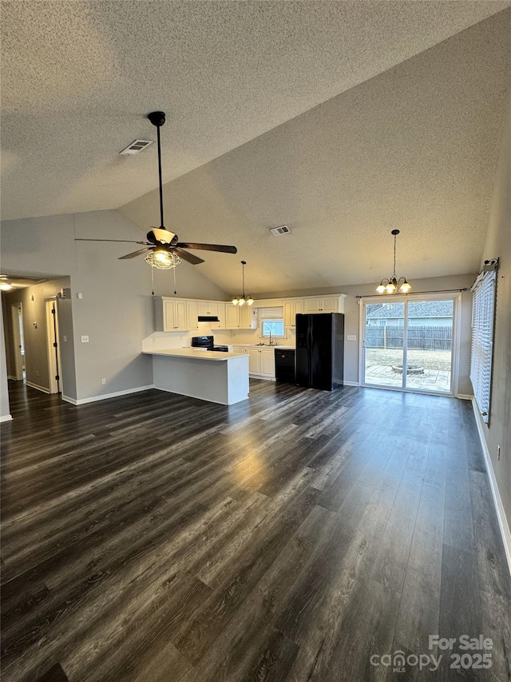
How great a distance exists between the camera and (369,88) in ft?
8.39

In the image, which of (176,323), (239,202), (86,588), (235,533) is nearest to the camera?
(86,588)

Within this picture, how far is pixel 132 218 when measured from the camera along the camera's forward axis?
599cm

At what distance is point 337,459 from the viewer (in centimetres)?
317

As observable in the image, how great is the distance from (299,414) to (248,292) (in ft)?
15.7

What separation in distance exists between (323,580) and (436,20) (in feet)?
11.1

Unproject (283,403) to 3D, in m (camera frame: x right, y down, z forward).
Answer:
(0.53, 1.21, 5.39)

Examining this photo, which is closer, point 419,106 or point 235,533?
point 235,533

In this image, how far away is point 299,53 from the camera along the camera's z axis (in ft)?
5.81

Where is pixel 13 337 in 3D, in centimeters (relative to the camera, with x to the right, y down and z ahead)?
(-679, -11, 779)

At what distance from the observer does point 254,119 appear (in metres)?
2.54

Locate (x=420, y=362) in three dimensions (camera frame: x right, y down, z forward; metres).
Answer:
(3.72, 0.49, 6.26)

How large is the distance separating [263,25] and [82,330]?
549 cm

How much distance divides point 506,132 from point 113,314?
6.43 metres

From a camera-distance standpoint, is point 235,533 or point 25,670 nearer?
point 25,670

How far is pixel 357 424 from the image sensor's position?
167 inches

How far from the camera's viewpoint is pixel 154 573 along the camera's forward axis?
1759 millimetres

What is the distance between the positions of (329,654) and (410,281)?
637cm

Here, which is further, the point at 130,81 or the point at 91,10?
the point at 130,81

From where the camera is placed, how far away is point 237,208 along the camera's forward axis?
15.8 ft

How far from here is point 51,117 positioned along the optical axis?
2.03 meters

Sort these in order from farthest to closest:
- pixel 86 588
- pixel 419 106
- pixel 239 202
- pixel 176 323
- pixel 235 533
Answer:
1. pixel 176 323
2. pixel 239 202
3. pixel 419 106
4. pixel 235 533
5. pixel 86 588

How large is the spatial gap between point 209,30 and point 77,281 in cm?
506
